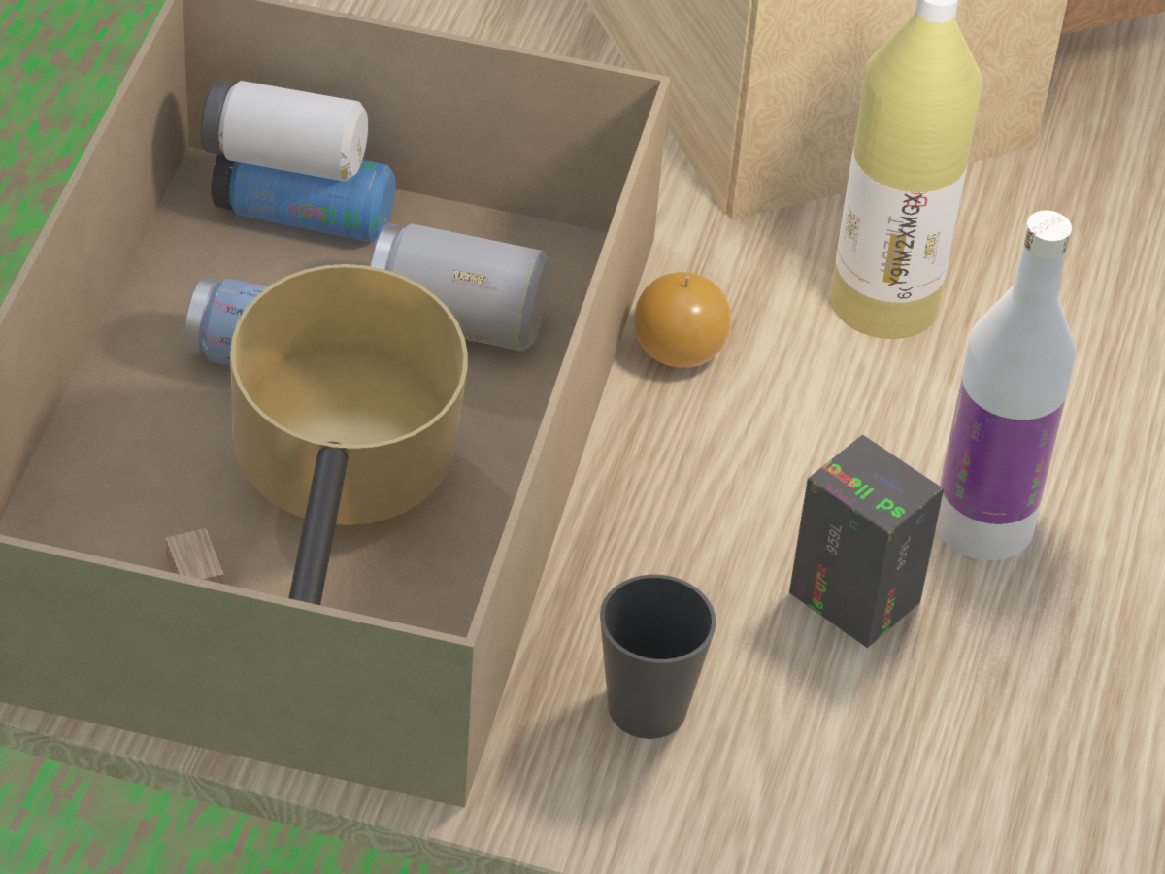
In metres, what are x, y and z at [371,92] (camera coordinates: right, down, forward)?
(-0.169, -0.275, 2.525)

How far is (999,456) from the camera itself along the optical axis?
226.9 cm

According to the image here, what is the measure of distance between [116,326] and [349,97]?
26.6 centimetres

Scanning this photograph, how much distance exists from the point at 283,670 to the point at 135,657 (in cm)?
10.7

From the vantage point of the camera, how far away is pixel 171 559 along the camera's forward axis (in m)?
2.278

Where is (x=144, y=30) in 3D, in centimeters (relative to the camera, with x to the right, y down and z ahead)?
(-57.2, -53.1, 412.9)

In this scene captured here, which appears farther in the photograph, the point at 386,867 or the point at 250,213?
the point at 386,867

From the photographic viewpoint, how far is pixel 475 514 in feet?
7.697

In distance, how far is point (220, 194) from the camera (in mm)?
2524

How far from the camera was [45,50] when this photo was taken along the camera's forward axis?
4089mm

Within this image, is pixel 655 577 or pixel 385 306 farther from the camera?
pixel 385 306

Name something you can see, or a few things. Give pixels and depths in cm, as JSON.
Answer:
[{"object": "jar", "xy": [472, 280], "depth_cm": 241.7}, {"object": "cup", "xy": [653, 652], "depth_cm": 223.0}]

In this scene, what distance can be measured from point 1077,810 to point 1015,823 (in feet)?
0.150

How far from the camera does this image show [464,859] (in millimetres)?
2146

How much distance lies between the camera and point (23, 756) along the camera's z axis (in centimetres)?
329.5

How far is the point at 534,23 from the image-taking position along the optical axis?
2.756 metres

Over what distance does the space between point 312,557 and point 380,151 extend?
1.762ft

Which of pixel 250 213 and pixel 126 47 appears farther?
pixel 126 47
